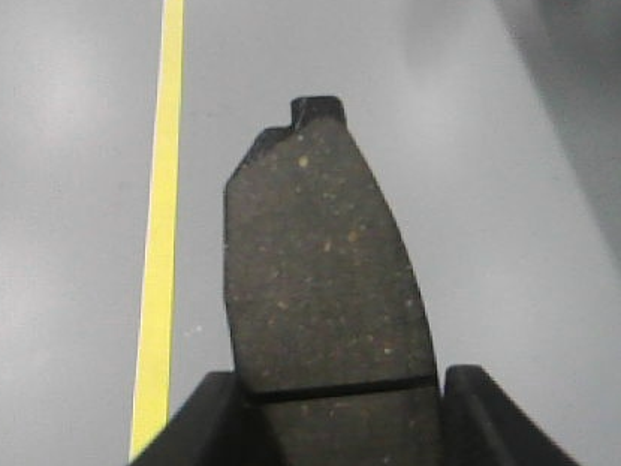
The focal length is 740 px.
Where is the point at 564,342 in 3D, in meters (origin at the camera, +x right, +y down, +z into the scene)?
(0.500, 0.215, 1.430)

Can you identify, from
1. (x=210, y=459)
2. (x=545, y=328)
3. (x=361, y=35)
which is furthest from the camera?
(x=361, y=35)

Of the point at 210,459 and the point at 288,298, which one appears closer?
the point at 210,459

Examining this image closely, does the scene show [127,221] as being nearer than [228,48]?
Yes

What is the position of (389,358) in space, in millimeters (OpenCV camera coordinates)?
(13, 21, 124)

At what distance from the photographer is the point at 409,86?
6.384 ft

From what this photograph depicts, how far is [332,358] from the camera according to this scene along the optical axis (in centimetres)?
12.4

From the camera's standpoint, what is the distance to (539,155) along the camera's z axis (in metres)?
1.821

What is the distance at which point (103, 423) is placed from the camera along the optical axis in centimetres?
119.7

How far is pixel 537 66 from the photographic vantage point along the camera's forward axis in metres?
2.093

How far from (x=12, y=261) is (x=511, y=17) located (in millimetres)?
1627

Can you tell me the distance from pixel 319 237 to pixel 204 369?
1.190 m

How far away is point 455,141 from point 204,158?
0.621 meters

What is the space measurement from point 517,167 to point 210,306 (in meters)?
0.851

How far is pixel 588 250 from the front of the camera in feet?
5.289

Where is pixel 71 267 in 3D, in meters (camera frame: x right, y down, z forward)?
(-0.444, 0.064, 1.394)

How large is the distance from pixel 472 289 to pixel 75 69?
1072 mm

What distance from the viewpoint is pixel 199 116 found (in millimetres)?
1738

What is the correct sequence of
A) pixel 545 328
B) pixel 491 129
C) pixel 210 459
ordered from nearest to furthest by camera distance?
1. pixel 210 459
2. pixel 545 328
3. pixel 491 129

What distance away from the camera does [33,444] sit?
116.0cm

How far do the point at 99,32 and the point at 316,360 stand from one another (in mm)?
1947

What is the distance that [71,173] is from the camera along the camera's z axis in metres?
1.561

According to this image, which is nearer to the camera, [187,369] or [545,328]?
[187,369]
